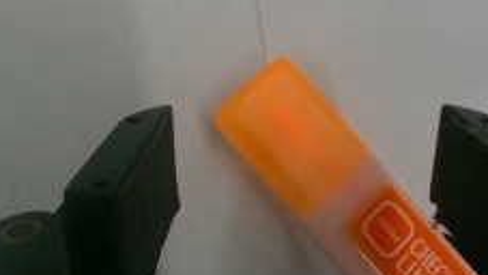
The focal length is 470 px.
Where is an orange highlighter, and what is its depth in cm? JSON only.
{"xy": [284, 129], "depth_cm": 12.1}
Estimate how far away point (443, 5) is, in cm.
15.7
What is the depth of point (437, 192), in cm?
11.9
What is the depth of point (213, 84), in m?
0.140
